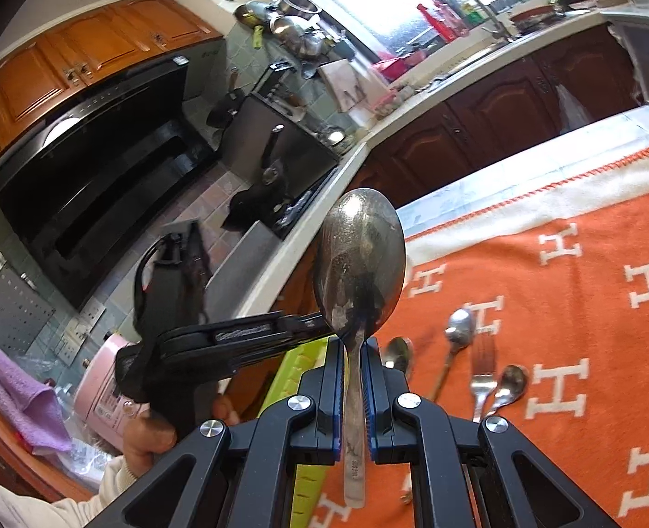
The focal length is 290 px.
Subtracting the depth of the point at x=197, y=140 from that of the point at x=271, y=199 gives -22.1 cm.
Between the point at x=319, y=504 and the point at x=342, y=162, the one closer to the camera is the point at x=319, y=504.
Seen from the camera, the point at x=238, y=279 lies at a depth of 61.0 cm.
